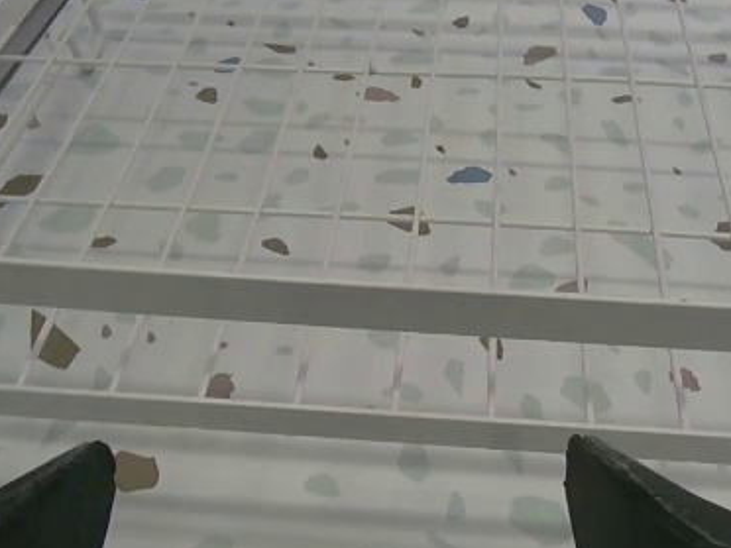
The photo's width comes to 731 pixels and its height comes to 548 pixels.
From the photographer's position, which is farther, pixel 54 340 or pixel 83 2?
pixel 83 2

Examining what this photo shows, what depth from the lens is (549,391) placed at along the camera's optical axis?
260 mm

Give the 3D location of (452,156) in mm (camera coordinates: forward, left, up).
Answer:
(347, -39, 52)

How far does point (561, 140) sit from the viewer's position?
35.3 centimetres

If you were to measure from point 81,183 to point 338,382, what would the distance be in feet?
0.520

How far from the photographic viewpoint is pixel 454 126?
361 millimetres

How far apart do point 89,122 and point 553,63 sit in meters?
0.230

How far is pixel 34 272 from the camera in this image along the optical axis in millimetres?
188

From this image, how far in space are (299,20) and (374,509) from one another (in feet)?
0.952

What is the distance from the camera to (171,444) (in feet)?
0.823

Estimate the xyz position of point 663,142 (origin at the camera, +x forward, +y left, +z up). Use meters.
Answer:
(0.350, -0.136, 0.060)

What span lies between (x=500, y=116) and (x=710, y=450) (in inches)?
7.10

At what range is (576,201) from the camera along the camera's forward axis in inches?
12.65

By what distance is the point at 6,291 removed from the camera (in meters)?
0.195

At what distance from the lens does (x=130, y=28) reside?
1.404ft

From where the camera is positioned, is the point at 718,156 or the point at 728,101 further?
the point at 728,101

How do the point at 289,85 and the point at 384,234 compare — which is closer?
the point at 384,234

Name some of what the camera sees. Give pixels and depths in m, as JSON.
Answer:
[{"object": "dish rack", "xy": [372, 309], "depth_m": 0.184}]
